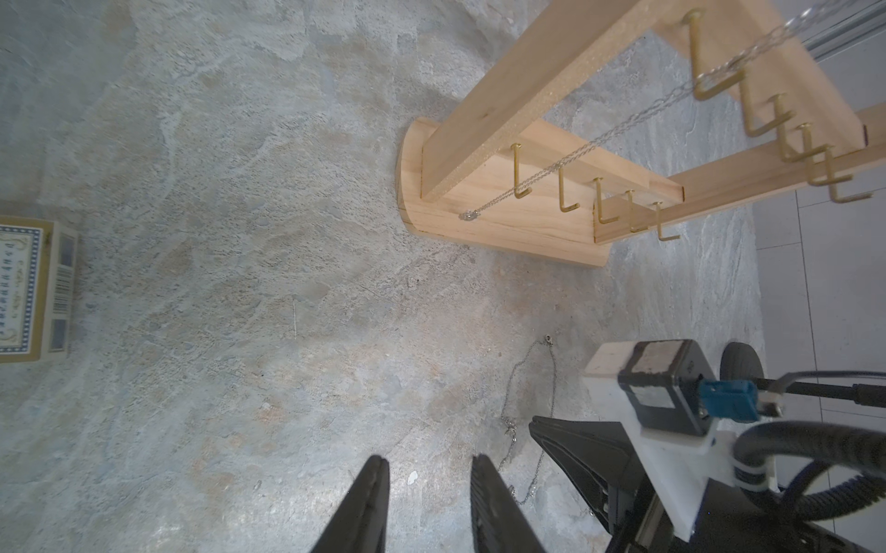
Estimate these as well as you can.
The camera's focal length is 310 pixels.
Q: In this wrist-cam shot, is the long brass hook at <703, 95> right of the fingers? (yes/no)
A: yes
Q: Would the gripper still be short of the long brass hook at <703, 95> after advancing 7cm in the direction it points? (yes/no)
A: no
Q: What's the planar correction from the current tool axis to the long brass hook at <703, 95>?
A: right: 9.1cm / up: 9.6cm
